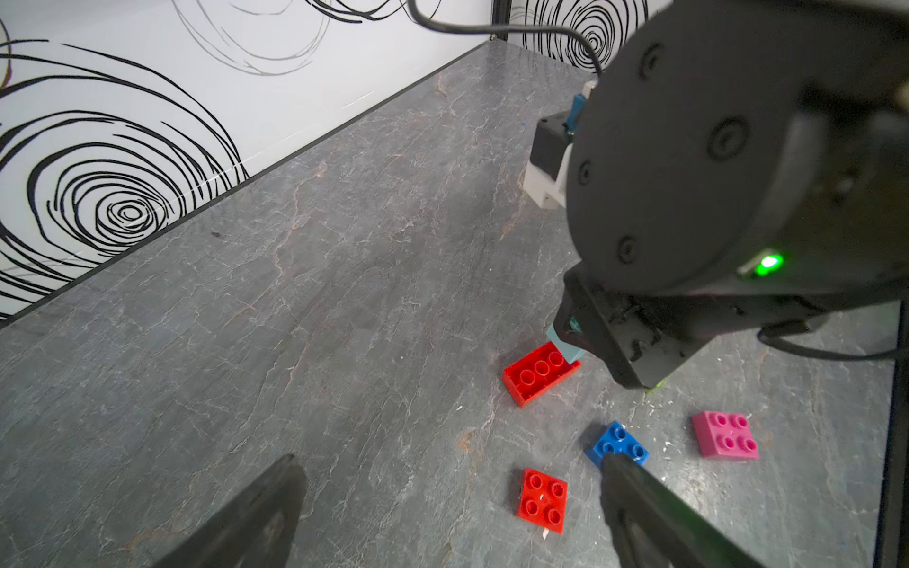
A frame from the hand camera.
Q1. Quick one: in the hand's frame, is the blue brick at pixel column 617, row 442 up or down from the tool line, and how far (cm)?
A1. down: 13.1

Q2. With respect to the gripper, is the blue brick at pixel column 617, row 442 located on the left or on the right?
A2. right

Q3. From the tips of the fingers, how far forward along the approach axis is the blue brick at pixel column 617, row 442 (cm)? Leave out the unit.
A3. 11.1

